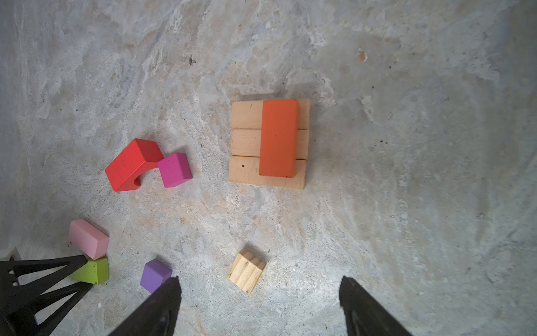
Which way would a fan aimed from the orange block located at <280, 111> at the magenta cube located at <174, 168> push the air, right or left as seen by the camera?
left

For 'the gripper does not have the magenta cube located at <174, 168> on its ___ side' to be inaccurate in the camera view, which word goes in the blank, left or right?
left

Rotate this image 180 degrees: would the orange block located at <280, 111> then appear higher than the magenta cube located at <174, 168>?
no

